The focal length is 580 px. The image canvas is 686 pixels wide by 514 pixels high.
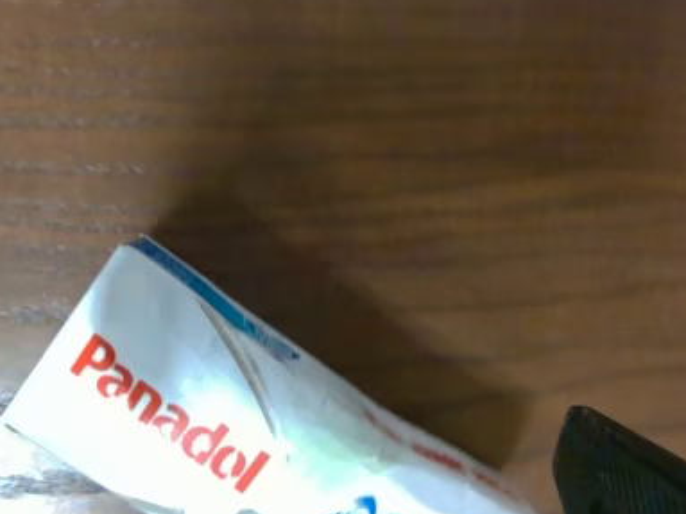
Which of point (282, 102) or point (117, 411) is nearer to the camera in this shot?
point (117, 411)

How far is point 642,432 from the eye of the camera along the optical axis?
0.179 metres

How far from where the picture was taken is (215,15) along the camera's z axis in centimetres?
14.8

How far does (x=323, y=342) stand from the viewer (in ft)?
0.529

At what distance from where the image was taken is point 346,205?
15.9 centimetres

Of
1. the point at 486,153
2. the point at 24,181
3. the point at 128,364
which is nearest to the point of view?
the point at 128,364

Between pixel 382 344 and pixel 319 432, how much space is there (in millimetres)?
41

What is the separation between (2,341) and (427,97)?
0.132m

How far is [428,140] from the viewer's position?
161 millimetres

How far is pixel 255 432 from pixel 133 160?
0.077 metres

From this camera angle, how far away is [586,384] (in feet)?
0.573

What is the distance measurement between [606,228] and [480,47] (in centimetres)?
6.1

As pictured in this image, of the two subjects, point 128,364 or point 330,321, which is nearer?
point 128,364

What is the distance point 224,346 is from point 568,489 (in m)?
0.069

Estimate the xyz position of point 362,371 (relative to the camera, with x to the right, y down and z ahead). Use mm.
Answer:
(5, 32, 164)

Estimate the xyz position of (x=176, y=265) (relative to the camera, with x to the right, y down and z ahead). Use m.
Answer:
(-0.040, 0.002, 0.134)

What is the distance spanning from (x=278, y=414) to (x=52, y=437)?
0.052 meters

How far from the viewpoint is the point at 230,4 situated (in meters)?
0.149

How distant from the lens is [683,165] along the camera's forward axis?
17.4 cm

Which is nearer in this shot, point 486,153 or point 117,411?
point 117,411

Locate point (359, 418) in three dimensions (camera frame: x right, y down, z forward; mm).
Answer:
(3, 37, 136)

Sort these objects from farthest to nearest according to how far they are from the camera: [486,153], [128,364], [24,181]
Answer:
[486,153] > [24,181] > [128,364]

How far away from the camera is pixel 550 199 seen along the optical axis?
6.62 inches
